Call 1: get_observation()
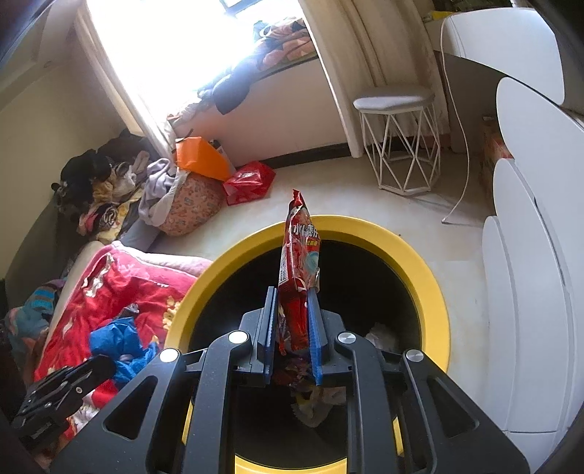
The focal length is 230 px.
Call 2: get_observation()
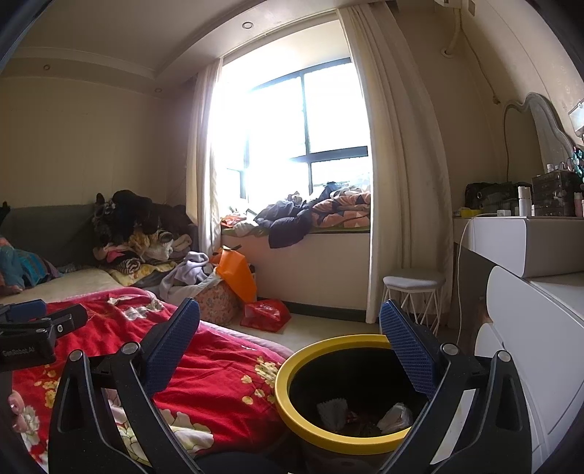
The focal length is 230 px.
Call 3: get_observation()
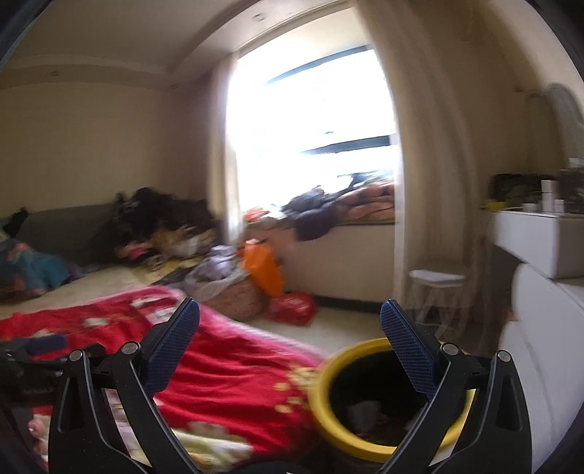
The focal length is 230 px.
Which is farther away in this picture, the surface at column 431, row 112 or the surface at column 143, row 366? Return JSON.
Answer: {"answer": "surface at column 431, row 112"}
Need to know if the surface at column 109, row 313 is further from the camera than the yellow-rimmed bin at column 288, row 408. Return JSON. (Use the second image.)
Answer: {"answer": true}
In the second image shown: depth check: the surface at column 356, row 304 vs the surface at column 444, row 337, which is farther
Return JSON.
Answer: {"answer": "surface at column 356, row 304"}
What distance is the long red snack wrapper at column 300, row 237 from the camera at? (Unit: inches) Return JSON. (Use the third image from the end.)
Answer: {"answer_in": 5.5}
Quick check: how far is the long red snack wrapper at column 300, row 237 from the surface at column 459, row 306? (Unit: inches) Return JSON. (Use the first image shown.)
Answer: {"answer_in": 26.2}
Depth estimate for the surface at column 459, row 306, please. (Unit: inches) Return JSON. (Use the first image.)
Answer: {"answer_in": 20.3}
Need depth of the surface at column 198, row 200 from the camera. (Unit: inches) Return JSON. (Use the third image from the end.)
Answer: {"answer_in": 55.6}
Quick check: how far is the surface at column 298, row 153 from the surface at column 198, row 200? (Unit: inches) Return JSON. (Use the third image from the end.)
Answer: {"answer_in": 29.3}
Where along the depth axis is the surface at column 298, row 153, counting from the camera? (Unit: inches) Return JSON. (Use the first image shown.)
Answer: {"answer_in": 56.0}
